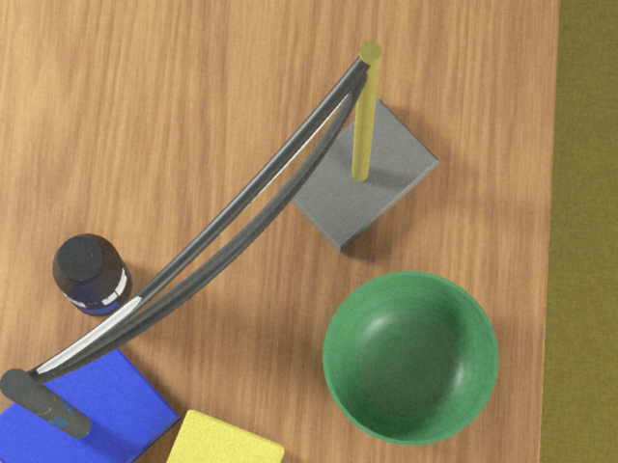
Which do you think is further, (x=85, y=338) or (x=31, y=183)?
(x=31, y=183)

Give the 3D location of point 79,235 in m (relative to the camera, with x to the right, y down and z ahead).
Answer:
(-0.156, 0.003, 1.134)

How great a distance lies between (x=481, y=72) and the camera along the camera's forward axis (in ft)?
4.042

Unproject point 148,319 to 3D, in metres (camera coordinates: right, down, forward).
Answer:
(-0.102, 0.056, 1.058)

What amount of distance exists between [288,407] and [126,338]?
0.182 metres

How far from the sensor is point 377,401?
1.176 meters

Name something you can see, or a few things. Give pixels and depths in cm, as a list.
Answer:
- bottle (92, 274): 110.1 cm

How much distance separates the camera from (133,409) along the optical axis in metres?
1.167

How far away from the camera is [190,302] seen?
1.198 meters

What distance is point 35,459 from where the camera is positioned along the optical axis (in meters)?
1.161

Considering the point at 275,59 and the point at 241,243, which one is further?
the point at 275,59

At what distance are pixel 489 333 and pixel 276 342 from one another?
0.154m

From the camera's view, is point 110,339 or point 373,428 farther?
point 373,428

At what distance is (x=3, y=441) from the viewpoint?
1.163m

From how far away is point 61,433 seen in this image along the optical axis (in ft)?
3.819

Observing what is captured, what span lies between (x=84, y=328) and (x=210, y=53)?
0.224 metres

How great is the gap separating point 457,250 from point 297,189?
18.5cm

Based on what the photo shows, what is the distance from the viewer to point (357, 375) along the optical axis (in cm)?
117.7
